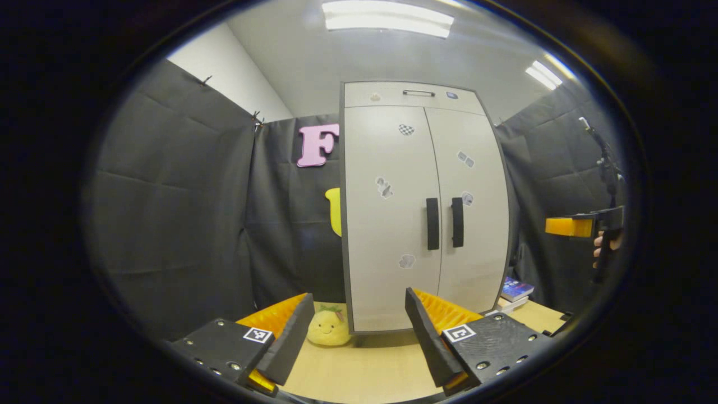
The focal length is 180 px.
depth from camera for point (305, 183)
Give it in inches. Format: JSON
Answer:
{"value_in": 42.5}
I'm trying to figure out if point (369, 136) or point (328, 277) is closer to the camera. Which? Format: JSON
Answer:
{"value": "point (369, 136)"}
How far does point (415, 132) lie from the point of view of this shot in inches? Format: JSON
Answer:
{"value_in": 20.1}
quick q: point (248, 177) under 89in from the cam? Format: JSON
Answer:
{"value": true}
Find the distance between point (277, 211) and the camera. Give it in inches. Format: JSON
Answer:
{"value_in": 40.6}
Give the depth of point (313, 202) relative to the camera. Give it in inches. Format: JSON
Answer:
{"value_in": 42.0}
